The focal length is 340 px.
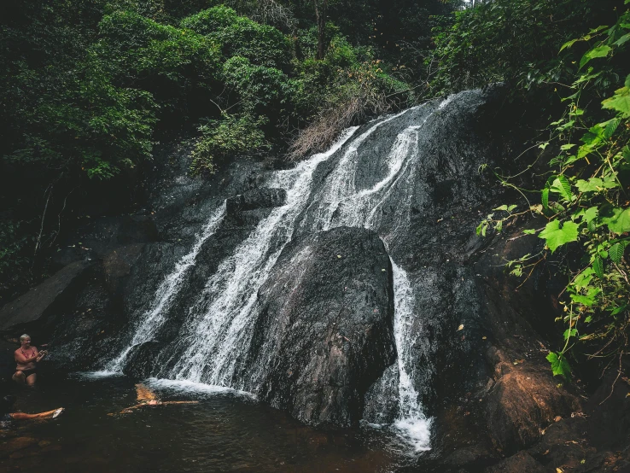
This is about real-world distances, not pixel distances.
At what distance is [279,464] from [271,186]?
782cm

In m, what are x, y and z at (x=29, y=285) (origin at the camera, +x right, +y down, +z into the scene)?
(-6.79, 1.17, 8.13)

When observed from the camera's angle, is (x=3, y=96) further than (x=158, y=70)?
No

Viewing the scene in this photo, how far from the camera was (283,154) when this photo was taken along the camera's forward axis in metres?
12.3

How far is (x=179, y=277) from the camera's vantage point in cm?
840

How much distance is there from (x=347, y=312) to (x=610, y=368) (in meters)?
3.32

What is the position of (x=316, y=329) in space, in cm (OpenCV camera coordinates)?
(2, 153, 561)

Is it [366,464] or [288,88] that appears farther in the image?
[288,88]

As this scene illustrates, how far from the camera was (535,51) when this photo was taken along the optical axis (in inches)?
200

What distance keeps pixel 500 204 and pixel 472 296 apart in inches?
95.9

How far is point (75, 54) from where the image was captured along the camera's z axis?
10.4 meters

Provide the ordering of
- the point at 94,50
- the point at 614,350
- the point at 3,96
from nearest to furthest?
1. the point at 614,350
2. the point at 3,96
3. the point at 94,50

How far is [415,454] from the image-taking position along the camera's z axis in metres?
4.00

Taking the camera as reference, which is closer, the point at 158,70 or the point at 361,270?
the point at 361,270

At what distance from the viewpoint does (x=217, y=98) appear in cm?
1352

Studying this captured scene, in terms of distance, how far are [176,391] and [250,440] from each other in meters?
2.18

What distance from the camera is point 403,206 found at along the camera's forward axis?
26.1 ft

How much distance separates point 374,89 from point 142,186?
890 centimetres

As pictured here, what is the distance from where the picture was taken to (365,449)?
13.4ft

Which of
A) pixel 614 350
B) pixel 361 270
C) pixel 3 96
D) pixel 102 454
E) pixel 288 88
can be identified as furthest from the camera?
pixel 288 88

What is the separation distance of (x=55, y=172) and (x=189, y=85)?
609cm

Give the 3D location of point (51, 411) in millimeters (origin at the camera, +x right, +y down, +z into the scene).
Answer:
(-3733, 2487, 4852)

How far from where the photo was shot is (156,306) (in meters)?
7.97
